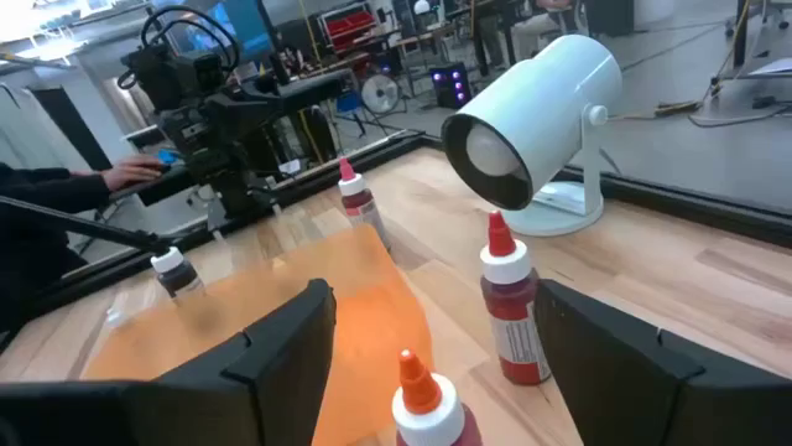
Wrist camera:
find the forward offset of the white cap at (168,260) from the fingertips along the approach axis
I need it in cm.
roughly 27.0 cm

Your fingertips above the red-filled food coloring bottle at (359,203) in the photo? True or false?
false

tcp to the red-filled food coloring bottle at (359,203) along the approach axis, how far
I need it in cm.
roughly 32.3 cm

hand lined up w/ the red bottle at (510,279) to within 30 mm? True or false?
false

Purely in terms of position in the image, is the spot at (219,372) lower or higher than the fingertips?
lower

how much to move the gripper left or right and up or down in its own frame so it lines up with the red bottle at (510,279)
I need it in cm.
5.3 cm to the right and 5.2 cm down

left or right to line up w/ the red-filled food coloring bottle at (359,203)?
left

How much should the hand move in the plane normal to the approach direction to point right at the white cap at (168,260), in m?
0.243 m to the left and 0.120 m down

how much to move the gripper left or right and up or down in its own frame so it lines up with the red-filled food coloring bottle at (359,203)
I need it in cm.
5.3 cm to the left and 7.7 cm down

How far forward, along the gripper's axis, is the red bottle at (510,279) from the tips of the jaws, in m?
roughly 0.105 m

